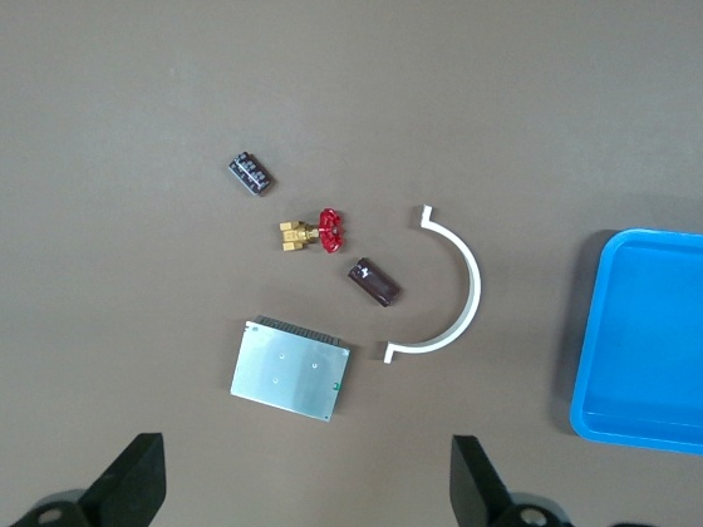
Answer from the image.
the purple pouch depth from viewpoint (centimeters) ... not in view
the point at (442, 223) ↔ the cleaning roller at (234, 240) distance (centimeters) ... not in frame
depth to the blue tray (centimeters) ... 60.6
